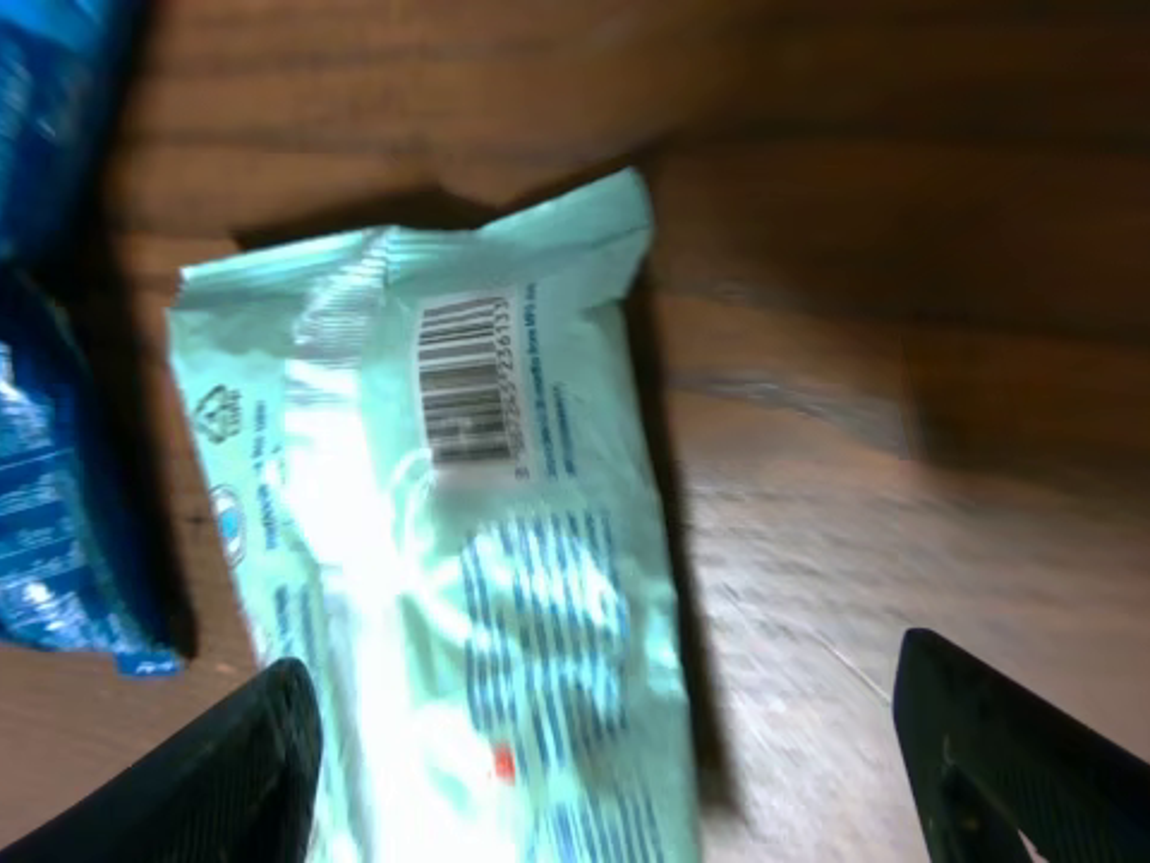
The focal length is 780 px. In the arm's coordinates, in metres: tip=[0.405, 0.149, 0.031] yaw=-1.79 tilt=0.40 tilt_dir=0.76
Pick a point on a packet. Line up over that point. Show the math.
Packet: at (446, 552)
Spot straight below the gripper: (631, 640)
Offset right in the picture: about -0.024 m
Offset up in the picture: about 0.013 m
Picture right, in the arm's axes = (cos(yaw), sin(yaw)) = (cos(-1.79), sin(-1.79)) = (-0.217, -0.976)
Picture up, in the arm's axes = (-sin(yaw), cos(yaw)) = (0.976, -0.217)
Move = offset right * picture right + offset up * picture up = -0.024 * (-0.217, -0.976) + 0.013 * (0.976, -0.217) = (0.018, 0.021) m
Target = tip + move = (0.405, 0.149) + (0.018, 0.021) = (0.423, 0.170) m
Length of the move = sqrt(0.018^2 + 0.021^2) = 0.028 m
Lined up to begin with (within 0.02 m)? 0.028 >= 0.02, so no
